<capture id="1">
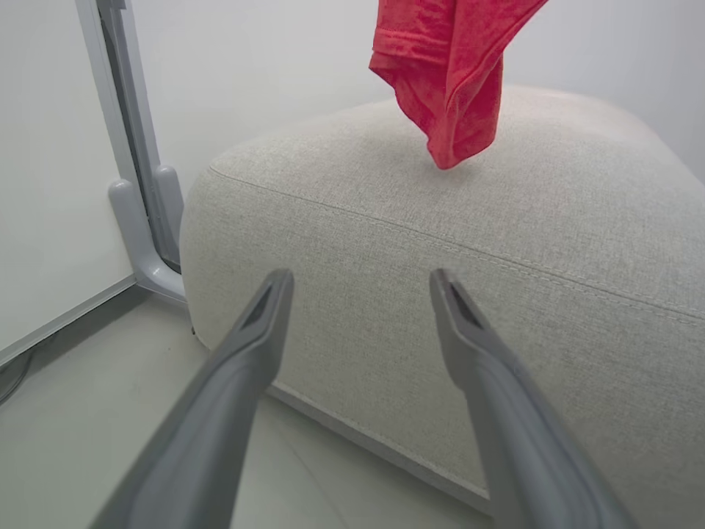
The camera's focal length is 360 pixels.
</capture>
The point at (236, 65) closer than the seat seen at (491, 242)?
no
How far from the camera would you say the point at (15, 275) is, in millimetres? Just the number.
470
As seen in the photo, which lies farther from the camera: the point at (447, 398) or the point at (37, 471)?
point at (37, 471)
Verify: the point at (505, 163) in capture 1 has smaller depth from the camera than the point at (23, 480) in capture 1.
yes
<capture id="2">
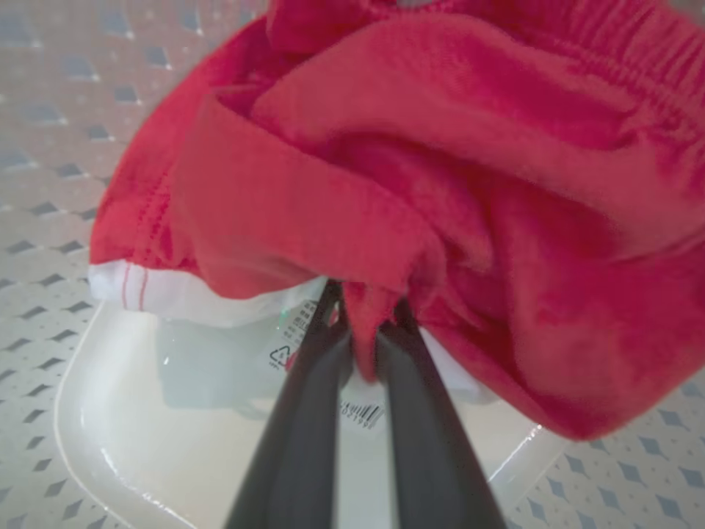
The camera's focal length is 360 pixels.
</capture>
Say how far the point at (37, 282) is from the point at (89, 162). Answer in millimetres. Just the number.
48
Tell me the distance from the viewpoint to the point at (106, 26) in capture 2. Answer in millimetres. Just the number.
83
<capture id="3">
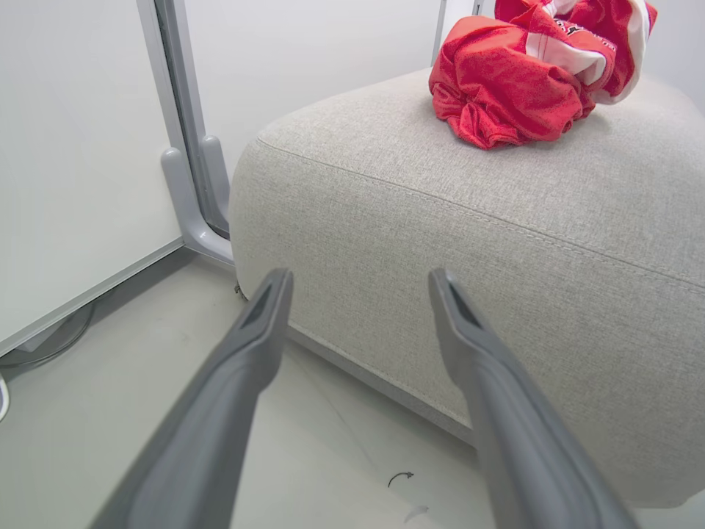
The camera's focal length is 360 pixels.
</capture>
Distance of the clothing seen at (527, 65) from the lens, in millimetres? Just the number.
271
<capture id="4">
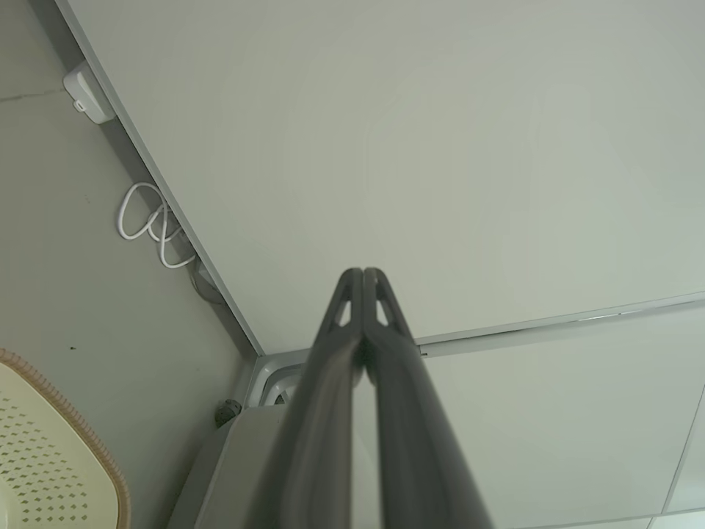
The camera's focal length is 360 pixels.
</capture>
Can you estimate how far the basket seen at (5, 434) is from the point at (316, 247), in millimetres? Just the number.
545
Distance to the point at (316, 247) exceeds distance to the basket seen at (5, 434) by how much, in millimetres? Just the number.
387
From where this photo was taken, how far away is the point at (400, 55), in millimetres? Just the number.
569
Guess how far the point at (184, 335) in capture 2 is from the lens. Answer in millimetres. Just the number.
161
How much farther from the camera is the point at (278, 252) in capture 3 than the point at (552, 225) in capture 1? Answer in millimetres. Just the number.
154
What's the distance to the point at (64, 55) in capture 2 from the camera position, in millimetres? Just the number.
81
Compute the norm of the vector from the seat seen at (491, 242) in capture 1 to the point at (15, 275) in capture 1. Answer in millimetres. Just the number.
579
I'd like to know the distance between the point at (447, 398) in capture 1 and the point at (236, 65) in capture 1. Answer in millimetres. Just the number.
688
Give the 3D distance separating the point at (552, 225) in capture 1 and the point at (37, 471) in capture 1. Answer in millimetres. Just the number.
618
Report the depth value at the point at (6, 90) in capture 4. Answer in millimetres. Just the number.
529
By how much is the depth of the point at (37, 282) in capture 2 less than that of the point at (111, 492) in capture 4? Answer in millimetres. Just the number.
302
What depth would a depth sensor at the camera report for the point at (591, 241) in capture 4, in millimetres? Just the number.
723
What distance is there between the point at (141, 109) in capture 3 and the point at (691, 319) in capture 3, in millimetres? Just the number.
675
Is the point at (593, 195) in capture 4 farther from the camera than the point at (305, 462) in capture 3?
yes
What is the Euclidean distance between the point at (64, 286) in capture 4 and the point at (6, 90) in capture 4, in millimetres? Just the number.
307
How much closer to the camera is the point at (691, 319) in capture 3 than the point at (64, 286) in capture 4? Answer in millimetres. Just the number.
357
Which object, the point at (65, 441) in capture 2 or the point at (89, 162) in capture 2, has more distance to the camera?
point at (65, 441) in capture 2
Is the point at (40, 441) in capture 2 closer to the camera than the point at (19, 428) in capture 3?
yes
